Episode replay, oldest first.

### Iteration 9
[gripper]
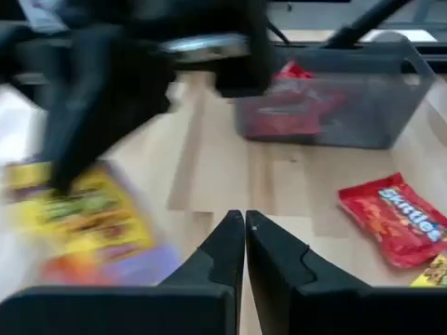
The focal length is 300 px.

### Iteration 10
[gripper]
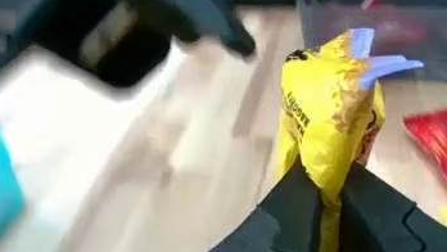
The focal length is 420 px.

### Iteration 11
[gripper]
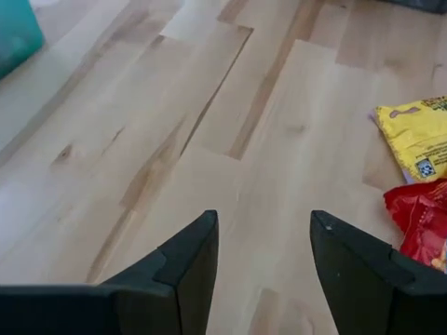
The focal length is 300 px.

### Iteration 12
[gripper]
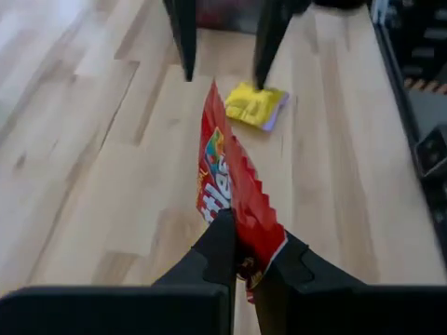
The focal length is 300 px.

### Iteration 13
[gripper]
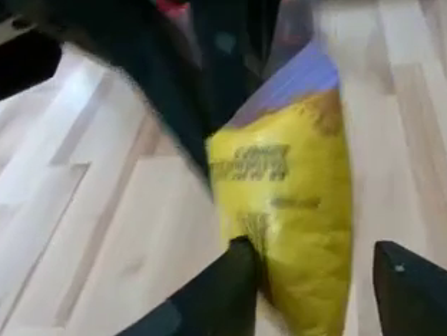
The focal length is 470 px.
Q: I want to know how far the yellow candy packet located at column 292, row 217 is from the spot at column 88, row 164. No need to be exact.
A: 14 in
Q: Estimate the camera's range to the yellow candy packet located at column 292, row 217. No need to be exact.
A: 4 in
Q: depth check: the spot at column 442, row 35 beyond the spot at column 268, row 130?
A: Yes
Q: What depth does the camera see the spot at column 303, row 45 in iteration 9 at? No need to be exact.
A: 20 in
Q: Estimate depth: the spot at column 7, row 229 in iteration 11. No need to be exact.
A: 8 in
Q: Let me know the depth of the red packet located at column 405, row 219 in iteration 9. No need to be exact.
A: 10 in
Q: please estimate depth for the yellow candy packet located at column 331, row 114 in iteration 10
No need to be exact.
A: 3 in
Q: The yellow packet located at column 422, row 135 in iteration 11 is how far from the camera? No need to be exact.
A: 8 in
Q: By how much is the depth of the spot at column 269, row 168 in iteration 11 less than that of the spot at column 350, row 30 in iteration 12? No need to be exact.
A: 11 in
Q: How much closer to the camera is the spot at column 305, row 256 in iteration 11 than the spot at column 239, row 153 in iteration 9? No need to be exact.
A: 6 in
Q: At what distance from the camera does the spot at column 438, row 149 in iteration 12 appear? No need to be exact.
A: 12 in
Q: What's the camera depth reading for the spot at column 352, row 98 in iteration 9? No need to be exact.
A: 12 in
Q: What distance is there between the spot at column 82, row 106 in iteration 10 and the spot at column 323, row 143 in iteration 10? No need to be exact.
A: 16 in
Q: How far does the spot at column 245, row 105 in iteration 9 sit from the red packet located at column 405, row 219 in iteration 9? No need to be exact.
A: 7 in
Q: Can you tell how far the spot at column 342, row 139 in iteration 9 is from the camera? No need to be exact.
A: 13 in
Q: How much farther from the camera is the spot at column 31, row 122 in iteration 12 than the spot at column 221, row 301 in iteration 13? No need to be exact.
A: 12 in
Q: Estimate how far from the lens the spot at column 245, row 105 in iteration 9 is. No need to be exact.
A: 13 in
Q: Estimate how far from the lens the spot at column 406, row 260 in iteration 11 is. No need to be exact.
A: 3 in
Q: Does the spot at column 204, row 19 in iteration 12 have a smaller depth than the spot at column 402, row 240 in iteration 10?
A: No
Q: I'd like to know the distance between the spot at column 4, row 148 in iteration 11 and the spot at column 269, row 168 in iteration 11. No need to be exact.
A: 8 in
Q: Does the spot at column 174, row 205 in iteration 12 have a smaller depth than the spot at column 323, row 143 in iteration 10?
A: No
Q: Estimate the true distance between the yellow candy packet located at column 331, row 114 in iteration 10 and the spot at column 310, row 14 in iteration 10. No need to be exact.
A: 13 in
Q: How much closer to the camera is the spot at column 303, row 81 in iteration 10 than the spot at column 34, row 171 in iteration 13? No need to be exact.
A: 13 in
